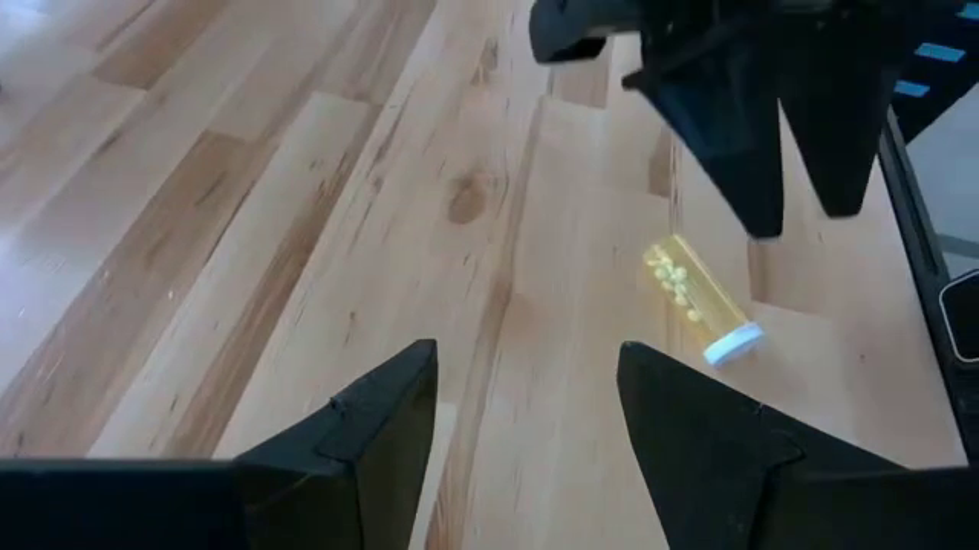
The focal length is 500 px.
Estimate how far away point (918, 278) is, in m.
0.27
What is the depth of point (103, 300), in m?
0.22
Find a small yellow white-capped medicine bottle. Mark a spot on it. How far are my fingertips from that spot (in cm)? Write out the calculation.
Where the fingertips would meet: pixel (538, 365), depth ≈ 11.0 cm
Small yellow white-capped medicine bottle: pixel (728, 335), depth ≈ 22.0 cm
Forward = object depth − fingertip depth = 22.0 − 11.0 = 11.0 cm
Right of the fingertips ≈ 9.5 cm
Down from the fingertips ≈ 0.6 cm
Total distance = √(forward² + right² + down²) = √(11.0² + 9.5² + 0.6²) = 14.5 cm
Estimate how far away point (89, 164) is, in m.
0.25
